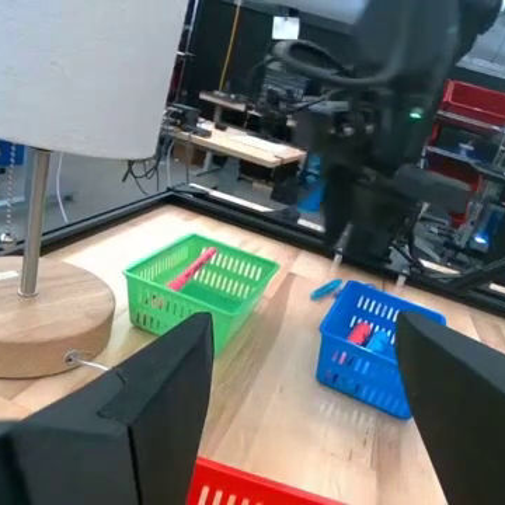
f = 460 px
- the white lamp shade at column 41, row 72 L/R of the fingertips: Left.
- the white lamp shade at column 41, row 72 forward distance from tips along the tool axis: 7 inches.
